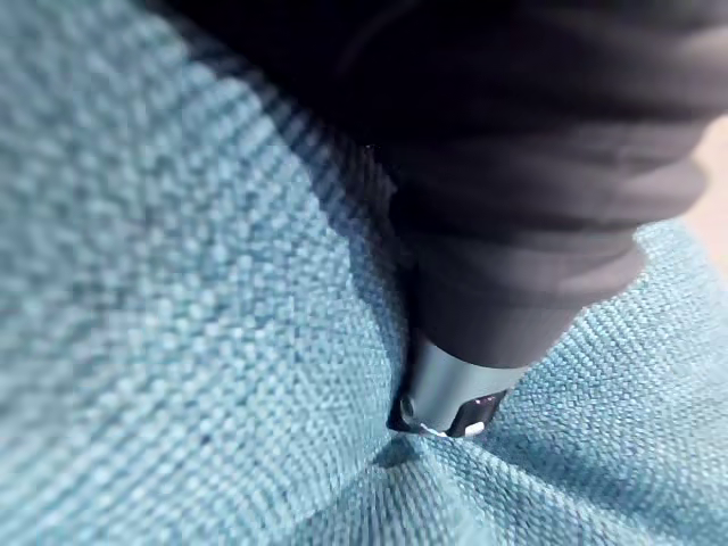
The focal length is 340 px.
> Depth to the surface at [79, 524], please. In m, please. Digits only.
0.077
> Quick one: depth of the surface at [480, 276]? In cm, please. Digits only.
7.7
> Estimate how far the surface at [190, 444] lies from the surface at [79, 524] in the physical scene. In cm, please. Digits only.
2.7
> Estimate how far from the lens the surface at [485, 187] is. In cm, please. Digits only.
6.3
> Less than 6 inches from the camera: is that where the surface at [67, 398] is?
yes
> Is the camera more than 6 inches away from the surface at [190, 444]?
no
